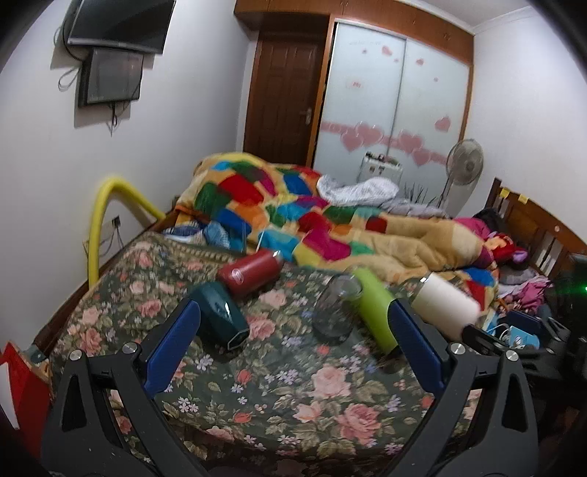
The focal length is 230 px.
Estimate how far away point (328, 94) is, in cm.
185.0
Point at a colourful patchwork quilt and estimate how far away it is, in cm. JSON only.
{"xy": [312, 217], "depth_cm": 82.4}
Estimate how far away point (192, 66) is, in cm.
131.9
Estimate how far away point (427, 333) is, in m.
0.08
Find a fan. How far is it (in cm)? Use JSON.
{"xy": [464, 165], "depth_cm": 141.5}
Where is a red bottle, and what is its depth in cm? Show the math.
Location: (251, 273)
Opposite edges: (244, 256), (258, 288)
Span in the image = √((258 − 244)² + (288 − 256)²) = 35 px
Physical span ≈ 6.2 cm
Distance from the camera = focal length × physical span / span in the image = 230 × 6.2 / 35 = 40.7 cm
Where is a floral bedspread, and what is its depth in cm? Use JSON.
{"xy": [286, 396], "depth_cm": 24.5}
